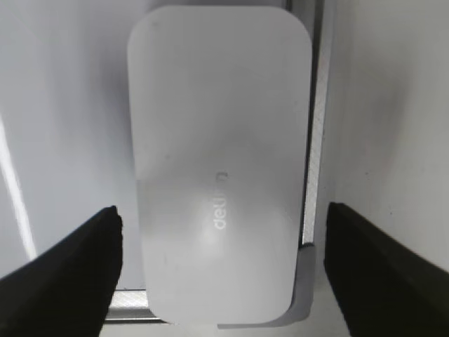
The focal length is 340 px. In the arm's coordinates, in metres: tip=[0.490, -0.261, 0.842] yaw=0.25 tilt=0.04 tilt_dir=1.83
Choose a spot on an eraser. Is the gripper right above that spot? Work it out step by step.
Eraser: at (221, 140)
Going straight down, the gripper lands at: (222, 210)
Error right in the image ≈ 0.000 m
Error up in the image ≈ 0.027 m
Image right, in the arm's axes = (cos(yaw), sin(yaw)) = (cos(0.25), sin(0.25)) = (0.969, 0.247)
Image up, in the arm's axes = (-sin(yaw), cos(yaw)) = (-0.247, 0.969)
Move = error right × image right + error up × image up = 0.000 × (0.969, 0.247) + 0.027 × (-0.247, 0.969) = (-0.007, 0.026) m
Target = tip + move = (0.490, -0.261) + (-0.007, 0.026) = (0.483, -0.235) m
Length of the move = √((-0.007)² + 0.026²) = 0.027 m
Lined up (within 0.02 m)? 0.027 ≥ 0.02, so no
